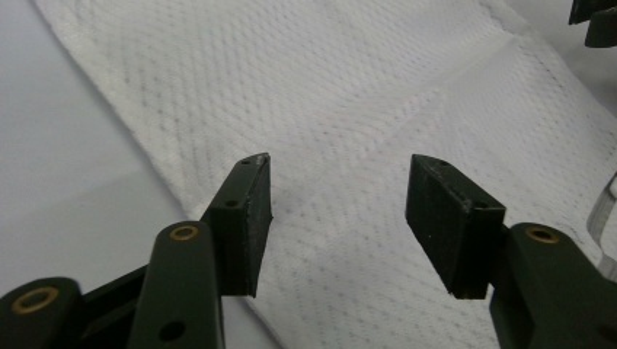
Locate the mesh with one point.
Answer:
(349, 109)

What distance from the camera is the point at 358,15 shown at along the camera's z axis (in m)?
0.206

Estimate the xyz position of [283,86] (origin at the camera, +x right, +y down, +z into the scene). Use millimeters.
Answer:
(-14, -48, 170)

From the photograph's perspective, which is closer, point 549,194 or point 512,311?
point 512,311

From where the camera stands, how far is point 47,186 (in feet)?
0.402

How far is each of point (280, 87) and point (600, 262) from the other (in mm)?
215

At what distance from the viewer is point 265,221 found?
98 mm

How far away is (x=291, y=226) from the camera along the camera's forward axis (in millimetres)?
142

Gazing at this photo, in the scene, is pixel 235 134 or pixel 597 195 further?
pixel 597 195

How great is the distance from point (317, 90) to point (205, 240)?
0.418 ft

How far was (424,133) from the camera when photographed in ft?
0.607

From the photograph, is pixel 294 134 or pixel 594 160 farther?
pixel 594 160

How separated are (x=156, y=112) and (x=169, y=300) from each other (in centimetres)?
11.7

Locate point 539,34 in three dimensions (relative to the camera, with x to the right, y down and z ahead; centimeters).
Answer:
(19.2, -11.8, 26.1)

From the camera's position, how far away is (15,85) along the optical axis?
0.132 meters

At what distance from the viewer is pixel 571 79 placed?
0.251 meters

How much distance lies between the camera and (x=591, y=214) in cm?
20.2

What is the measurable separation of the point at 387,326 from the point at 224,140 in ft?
0.372
